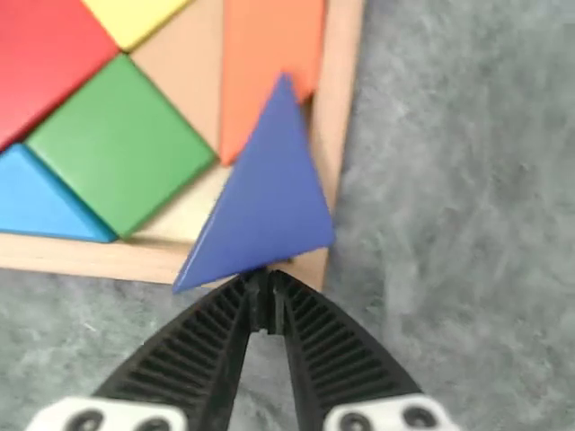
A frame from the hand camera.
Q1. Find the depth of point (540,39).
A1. 13.1 centimeters

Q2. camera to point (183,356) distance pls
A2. 9.2 centimeters

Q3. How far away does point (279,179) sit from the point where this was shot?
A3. 11.0 centimeters

